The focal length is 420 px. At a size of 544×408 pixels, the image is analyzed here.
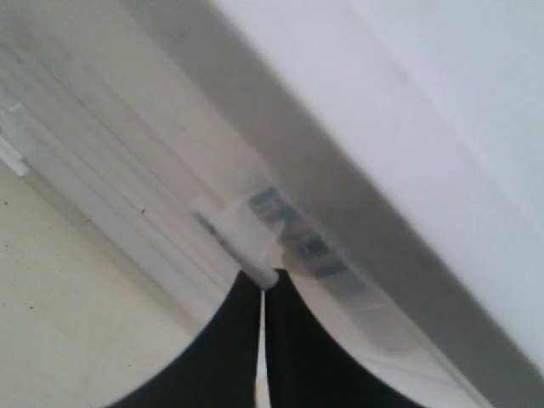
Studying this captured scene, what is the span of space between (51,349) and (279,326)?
204mm

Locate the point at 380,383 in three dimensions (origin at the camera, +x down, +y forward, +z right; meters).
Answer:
(0.030, 0.065, 0.017)

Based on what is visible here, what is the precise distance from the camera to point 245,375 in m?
0.069

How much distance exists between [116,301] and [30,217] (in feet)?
0.230

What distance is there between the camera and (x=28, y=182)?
0.250 m

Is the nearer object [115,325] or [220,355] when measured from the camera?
[220,355]

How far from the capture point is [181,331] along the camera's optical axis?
0.883 feet

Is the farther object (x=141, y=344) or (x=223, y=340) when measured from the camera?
(x=141, y=344)

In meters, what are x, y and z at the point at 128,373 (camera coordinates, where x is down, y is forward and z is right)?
(0.110, 0.251, -0.084)

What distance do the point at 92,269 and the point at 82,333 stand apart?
0.121 feet

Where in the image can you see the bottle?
[297,237]

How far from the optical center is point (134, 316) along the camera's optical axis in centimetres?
25.9

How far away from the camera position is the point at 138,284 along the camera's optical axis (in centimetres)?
26.4

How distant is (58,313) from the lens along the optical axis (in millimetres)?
241

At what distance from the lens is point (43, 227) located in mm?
248

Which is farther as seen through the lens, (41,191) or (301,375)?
(41,191)

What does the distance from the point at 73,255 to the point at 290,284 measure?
0.192 meters

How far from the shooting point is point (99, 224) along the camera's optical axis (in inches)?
10.28
